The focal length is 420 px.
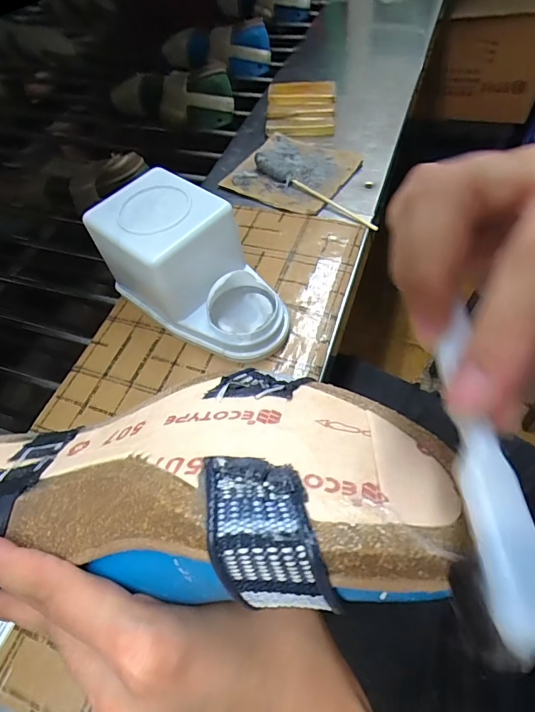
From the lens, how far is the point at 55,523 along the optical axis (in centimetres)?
16.1

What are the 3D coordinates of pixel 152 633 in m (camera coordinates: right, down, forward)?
(-0.037, 0.089, 0.137)

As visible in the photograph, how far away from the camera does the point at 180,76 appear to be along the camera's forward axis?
700 mm

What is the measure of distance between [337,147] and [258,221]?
19.0 cm

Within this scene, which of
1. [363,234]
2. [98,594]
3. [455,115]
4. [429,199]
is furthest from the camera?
[455,115]

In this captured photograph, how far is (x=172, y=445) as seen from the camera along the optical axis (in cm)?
15.1

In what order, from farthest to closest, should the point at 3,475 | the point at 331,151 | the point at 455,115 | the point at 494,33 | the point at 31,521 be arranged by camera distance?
the point at 455,115 → the point at 494,33 → the point at 331,151 → the point at 3,475 → the point at 31,521

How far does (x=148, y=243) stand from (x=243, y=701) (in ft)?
1.01

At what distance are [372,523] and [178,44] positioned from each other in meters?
1.01

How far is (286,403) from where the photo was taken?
0.17 metres

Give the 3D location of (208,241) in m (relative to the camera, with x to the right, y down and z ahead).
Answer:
(-0.052, -0.102, 0.374)

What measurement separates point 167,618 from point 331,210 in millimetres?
463

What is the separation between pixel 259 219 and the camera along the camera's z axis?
1.662 ft

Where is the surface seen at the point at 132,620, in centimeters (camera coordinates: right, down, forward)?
(-4.4, 8.6, 13.9)

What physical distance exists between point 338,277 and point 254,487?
0.35 m

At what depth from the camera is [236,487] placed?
12.6 centimetres

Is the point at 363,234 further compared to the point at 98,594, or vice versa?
the point at 363,234

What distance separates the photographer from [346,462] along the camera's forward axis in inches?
5.45

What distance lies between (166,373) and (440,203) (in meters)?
0.32

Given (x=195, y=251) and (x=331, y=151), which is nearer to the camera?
(x=195, y=251)

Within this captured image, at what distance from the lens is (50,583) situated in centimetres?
14.6

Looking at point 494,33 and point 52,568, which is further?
point 494,33

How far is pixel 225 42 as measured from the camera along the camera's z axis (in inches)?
31.77
